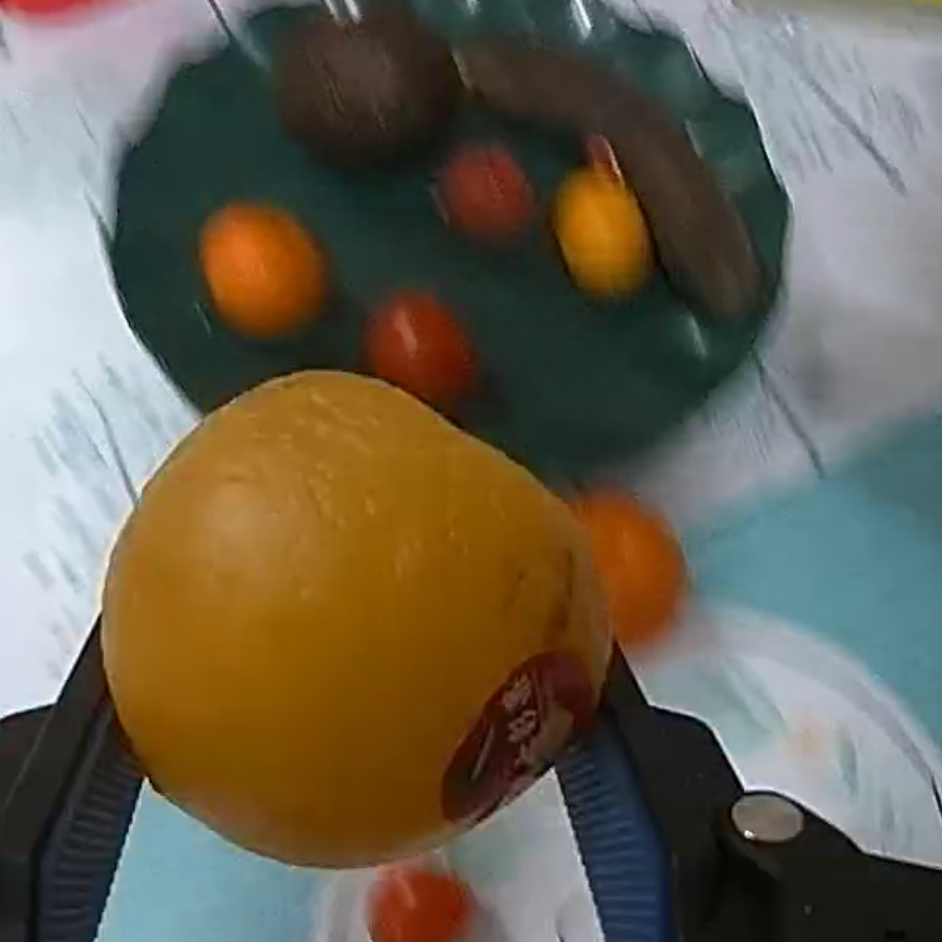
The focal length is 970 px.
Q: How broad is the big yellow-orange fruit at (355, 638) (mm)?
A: 48 mm
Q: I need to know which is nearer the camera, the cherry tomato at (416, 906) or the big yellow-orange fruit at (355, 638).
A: the big yellow-orange fruit
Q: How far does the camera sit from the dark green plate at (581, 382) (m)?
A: 0.310 m
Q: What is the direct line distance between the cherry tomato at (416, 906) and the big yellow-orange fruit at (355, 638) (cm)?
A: 18.4 cm
